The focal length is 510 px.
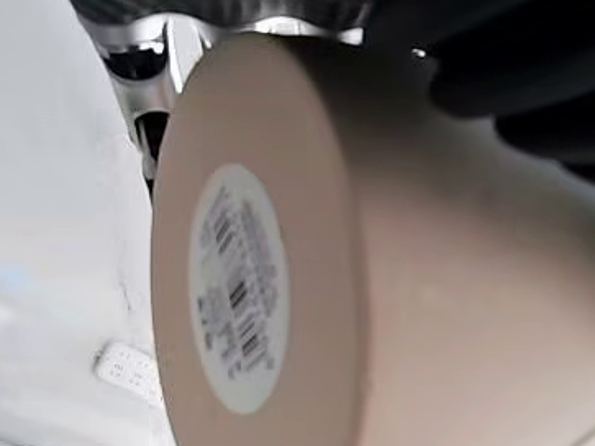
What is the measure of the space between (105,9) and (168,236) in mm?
42

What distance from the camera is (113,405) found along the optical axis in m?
0.86

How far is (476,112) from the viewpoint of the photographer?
0.07m

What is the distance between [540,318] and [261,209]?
4.6 centimetres

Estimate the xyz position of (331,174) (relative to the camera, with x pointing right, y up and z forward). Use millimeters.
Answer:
(5, 6, 70)

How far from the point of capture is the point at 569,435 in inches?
3.19

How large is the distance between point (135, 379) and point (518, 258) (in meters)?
0.91

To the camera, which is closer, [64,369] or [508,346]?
[508,346]

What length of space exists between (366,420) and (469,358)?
1.8 cm

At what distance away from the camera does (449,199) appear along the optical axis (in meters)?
0.07

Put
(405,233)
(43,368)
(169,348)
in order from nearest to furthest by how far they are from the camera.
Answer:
(405,233) < (169,348) < (43,368)

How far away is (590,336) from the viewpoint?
7.9cm

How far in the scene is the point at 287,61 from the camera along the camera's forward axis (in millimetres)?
78

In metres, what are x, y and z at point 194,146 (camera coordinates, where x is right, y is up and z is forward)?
(-0.019, 0.014, 0.100)

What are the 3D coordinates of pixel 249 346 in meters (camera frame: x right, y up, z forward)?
(-0.008, -0.021, 0.084)

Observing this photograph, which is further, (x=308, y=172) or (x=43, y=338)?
(x=43, y=338)

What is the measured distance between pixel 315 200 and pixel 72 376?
88.6 centimetres

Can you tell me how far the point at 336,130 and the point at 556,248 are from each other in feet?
0.13

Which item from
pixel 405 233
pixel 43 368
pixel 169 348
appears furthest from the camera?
pixel 43 368

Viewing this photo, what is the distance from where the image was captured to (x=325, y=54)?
7.9cm

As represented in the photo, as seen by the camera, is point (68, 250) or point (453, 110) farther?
point (68, 250)

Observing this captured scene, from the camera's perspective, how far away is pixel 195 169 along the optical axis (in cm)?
9.9

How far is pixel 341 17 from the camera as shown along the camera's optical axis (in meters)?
0.09
